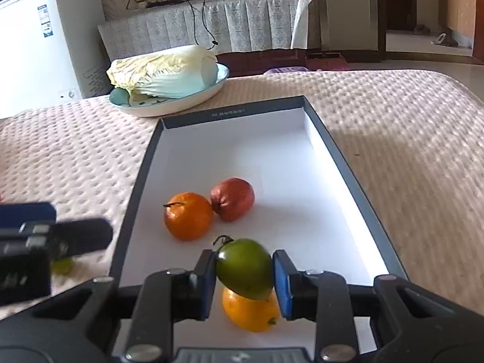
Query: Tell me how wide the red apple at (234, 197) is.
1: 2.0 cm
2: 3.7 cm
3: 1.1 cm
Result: 2
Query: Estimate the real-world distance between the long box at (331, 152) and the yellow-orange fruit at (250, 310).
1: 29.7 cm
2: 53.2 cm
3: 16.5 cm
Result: 3
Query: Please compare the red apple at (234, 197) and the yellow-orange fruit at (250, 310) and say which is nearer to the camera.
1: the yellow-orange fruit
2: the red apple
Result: 1
